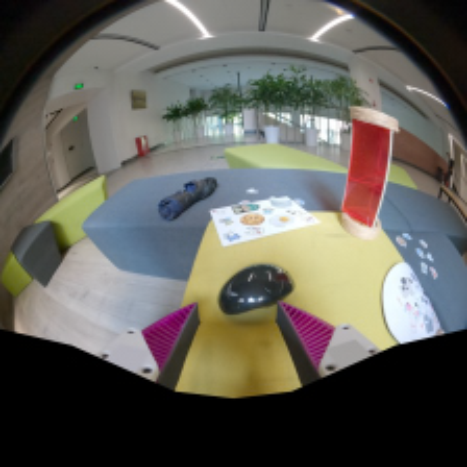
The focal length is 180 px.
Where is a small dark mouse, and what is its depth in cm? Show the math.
Position in the image: (257, 286)
Opposite edges: (219, 297), (287, 277)
Apparent size = sqrt((287 - 219)^2 + (297 - 277)^2) = 71 px
Real size ≈ 9.1 cm
Depth = focal length * real size / apparent size = 180 * 9.1 / 71 = 23.1 cm
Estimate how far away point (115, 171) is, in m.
3.465
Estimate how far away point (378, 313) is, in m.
0.172
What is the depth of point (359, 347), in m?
0.064
